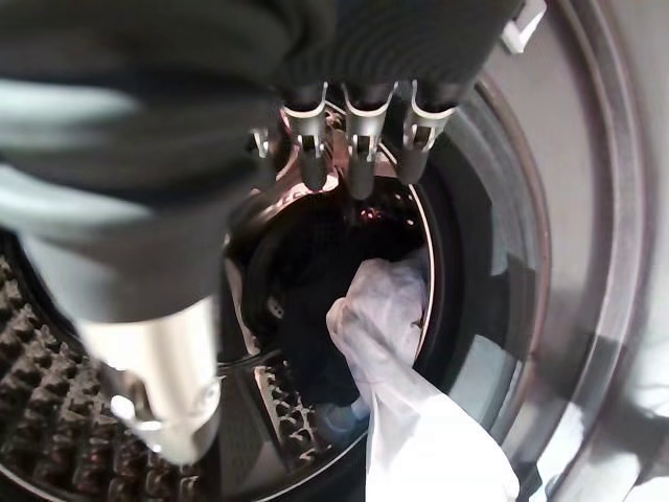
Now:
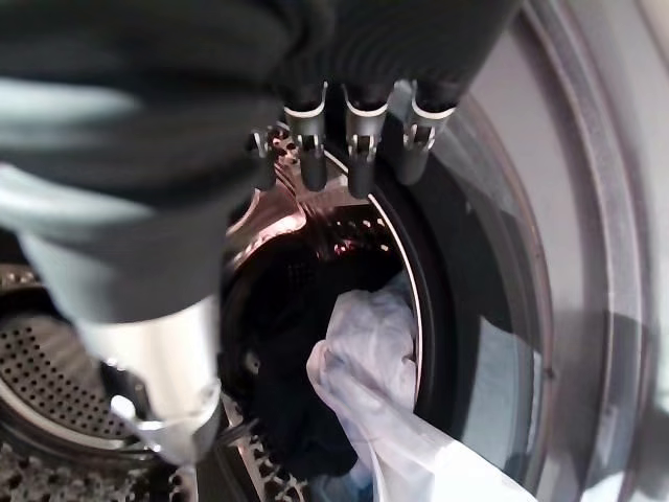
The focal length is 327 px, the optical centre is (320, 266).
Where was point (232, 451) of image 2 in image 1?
[250, 375]
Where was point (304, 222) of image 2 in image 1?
[336, 184]
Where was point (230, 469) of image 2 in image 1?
[247, 389]
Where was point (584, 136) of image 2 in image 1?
[613, 157]
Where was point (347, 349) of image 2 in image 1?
[364, 309]
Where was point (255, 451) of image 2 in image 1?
[268, 378]
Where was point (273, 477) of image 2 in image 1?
[281, 401]
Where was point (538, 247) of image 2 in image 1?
[546, 251]
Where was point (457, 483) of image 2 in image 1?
[438, 426]
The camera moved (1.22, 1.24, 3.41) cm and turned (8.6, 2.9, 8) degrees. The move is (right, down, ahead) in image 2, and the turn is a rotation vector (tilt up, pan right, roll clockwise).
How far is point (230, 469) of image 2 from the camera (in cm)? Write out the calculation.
In image 1: (247, 389)
Lens distortion: small
With the camera's turn undone = (247, 389) rotated by (-8.6, -2.9, -8) degrees = (246, 462)
Shift in x = 246 - 230 = 16 px
Pixels from centre = 246 - 320 = -74 px
Depth = (focal length × move right - pixels from centre × move ahead) / shift = (327 × 1.22 - (-74) × 3.41) / 16 = (398.94 - (-252.34)) / 16 = 651.28 / 16 = 40.7 cm
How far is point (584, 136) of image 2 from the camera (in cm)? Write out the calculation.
In image 1: (613, 157)
Lens distortion: small
With the camera's turn undone = (613, 157) rotated by (-8.6, -2.9, -8) degrees = (560, 178)
Shift in y = 178 - 136 = 42 px
Pixels from centre = 178 - 266 = -88 px
Depth = (focal length × move down - pixels from centre × move ahead) / shift = (327 × 1.24 - (-88) × 3.41) / 42 = (405.48 - (-300.08)) / 42 = 705.56 / 42 = 16.8 cm
